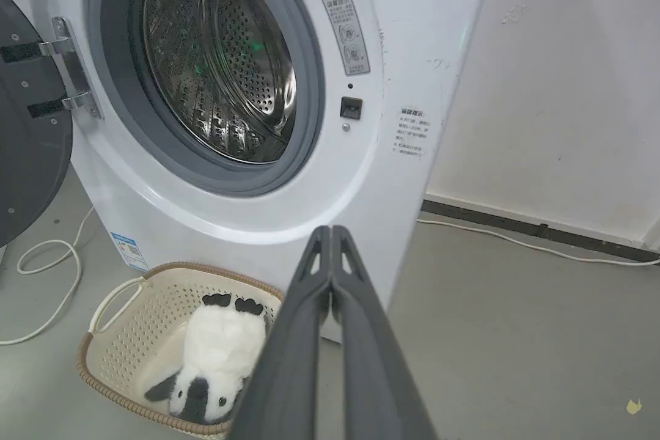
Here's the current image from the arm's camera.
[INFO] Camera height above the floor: 59.8 centimetres
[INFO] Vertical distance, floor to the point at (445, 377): 0.0 centimetres
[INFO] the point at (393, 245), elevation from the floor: 32.4 centimetres
